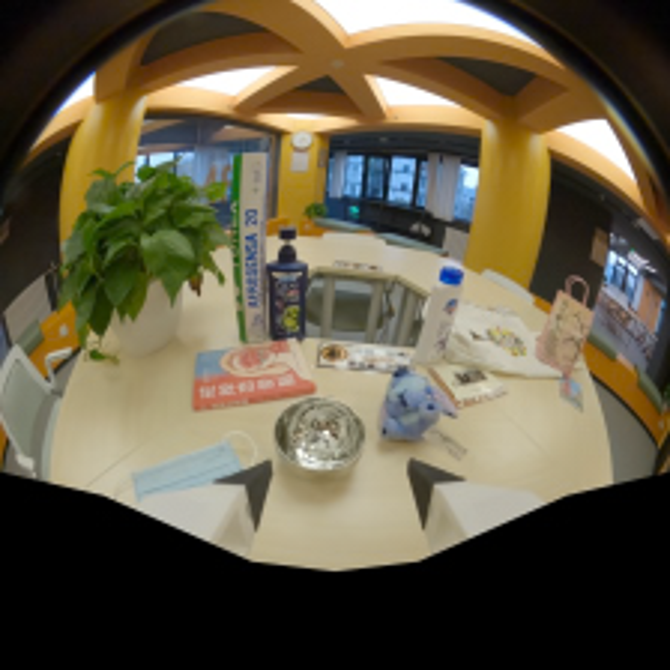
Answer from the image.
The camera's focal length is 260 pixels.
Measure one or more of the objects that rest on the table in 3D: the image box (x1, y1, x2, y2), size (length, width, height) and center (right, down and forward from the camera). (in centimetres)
silver metal bowl: [275, 398, 365, 473]; [10.8, 9.9, 6.2]; [-2.0, 14.1, 31.6] cm
blue plush toy: [380, 368, 458, 440]; [10.2, 9.9, 8.0]; [10.8, 11.2, 36.6] cm
red book: [191, 338, 317, 410]; [21.2, 14.6, 1.5]; [-15.4, 6.8, 45.5] cm

